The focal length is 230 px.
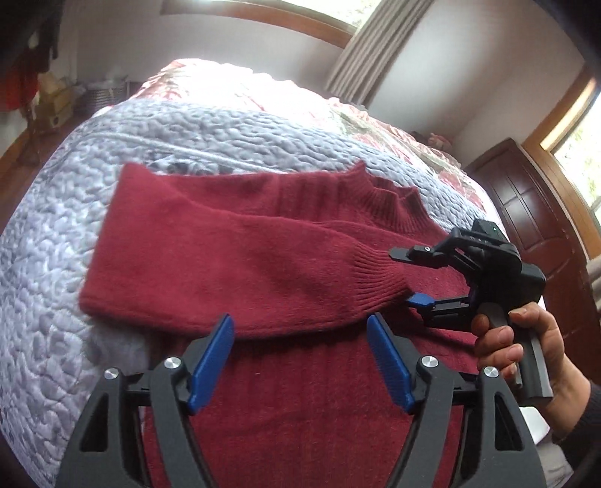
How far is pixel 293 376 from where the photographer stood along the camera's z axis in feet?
0.588

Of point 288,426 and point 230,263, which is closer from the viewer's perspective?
point 288,426

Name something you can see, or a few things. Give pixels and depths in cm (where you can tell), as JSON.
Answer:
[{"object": "dark red knitted sweater", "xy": [263, 263], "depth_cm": 20.9}, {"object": "grey quilted bedspread", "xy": [49, 225]}]

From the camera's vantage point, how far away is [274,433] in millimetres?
148

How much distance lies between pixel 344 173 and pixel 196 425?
1.126 ft

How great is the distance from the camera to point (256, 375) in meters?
0.170

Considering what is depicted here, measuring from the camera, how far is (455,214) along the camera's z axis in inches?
15.34

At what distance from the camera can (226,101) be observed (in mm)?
760

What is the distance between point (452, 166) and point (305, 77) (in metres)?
1.169

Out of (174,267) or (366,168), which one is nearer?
(174,267)

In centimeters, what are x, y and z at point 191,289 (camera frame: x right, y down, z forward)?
(-9.1, 2.8, 17.7)

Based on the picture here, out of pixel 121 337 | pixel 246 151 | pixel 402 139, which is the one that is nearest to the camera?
pixel 121 337

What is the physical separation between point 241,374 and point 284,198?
0.639ft

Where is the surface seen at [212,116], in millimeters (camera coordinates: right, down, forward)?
(-140, -224, 304)

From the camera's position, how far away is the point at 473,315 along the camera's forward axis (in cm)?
17.3

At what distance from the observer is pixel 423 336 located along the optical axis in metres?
0.249

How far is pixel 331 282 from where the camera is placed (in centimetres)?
21.1

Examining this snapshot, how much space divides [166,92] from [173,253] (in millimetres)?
946
